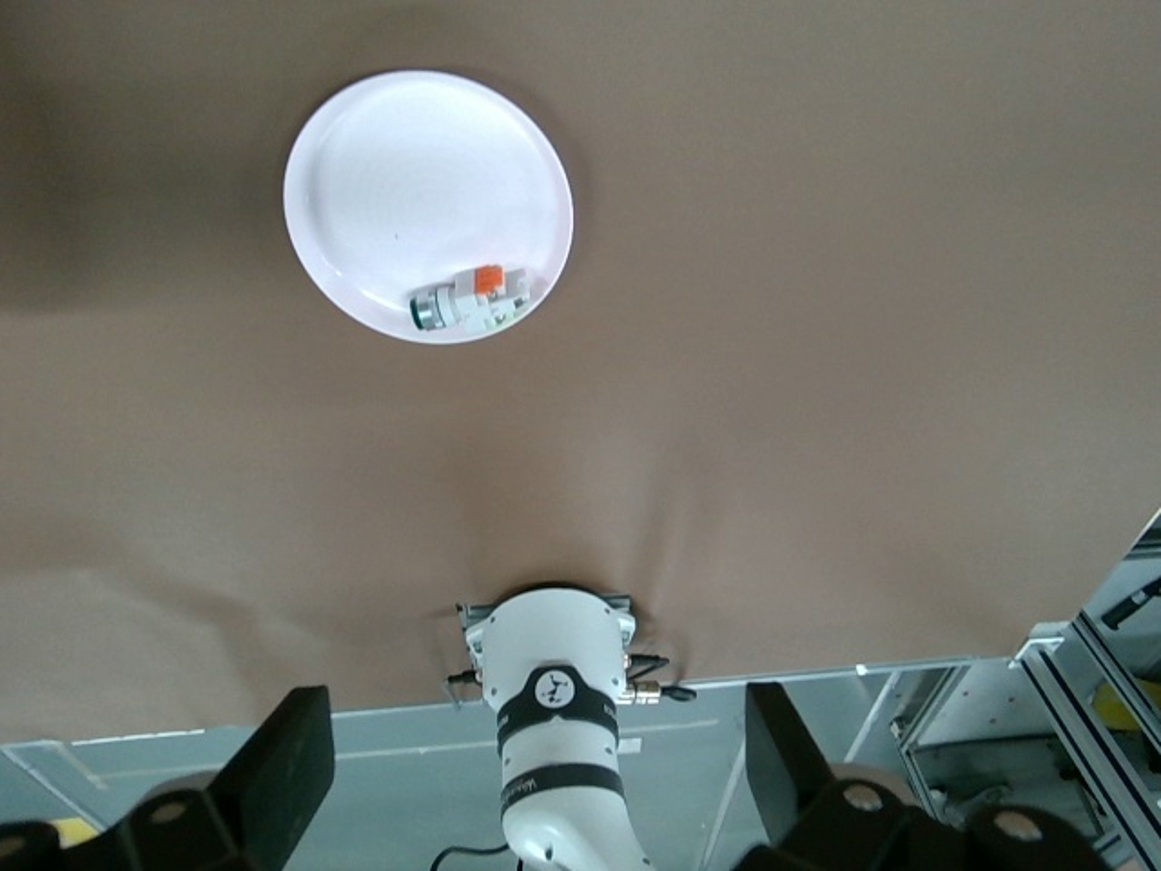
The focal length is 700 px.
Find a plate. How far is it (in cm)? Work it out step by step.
Pixel: (421, 176)
Opposite edges: (285, 207), (572, 207)
Apparent span = 572 − 285 = 287 px
Physical span ≈ 18.2 cm
Distance = focal length × physical span ÷ apparent span = 700 × 18.2 ÷ 287 = 44.4 cm
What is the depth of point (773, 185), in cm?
47.6
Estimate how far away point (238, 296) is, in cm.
49.4
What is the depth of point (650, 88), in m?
0.429
